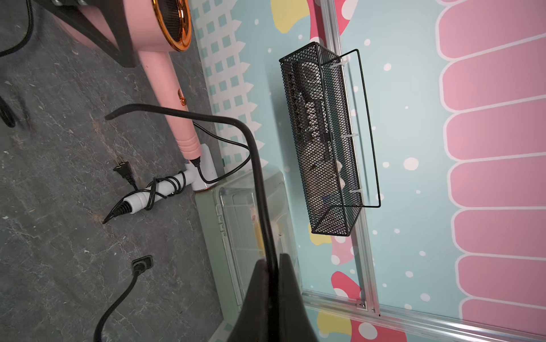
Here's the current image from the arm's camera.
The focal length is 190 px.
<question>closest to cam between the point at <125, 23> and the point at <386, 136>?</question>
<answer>point at <125, 23></answer>
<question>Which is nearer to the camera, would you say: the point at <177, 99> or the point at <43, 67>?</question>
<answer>point at <177, 99></answer>
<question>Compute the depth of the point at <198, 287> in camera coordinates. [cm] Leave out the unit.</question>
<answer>53.9</answer>
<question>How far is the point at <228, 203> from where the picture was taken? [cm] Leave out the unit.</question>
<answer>48.7</answer>
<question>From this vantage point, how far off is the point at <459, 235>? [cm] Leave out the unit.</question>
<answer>45.9</answer>
